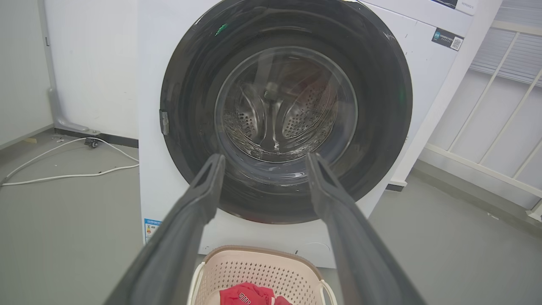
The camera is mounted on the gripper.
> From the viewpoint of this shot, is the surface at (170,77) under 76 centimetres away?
yes
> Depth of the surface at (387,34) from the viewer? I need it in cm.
33.7 centimetres
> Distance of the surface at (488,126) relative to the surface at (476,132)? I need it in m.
0.084 metres
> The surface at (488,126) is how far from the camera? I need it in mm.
1404 millimetres
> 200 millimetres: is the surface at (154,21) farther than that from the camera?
yes
